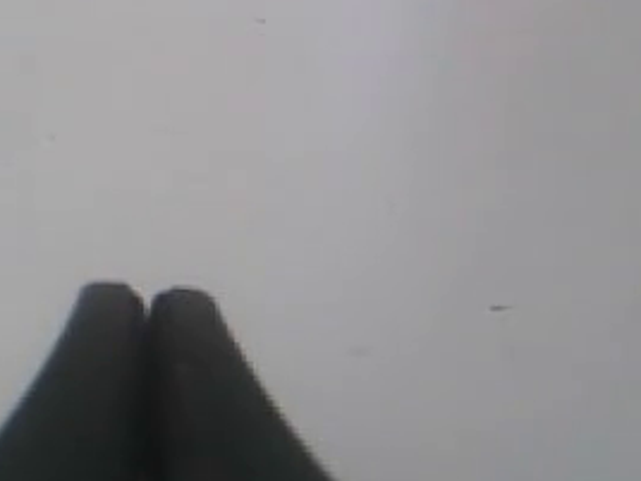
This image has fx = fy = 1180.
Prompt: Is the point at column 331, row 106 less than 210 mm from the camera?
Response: No.

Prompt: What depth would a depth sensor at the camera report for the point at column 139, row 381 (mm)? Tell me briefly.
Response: Its depth is about 101 mm.

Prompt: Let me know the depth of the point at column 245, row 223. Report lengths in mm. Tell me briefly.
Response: 355 mm, roughly.

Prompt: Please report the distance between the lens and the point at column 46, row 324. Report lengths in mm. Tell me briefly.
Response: The depth is 321 mm.

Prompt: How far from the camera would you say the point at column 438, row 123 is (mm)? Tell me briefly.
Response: It's about 396 mm away.

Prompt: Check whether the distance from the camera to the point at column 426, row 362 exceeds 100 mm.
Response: Yes.

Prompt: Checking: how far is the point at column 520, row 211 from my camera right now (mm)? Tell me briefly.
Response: Roughly 370 mm.

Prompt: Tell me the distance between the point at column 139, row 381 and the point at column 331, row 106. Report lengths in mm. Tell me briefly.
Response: 303 mm

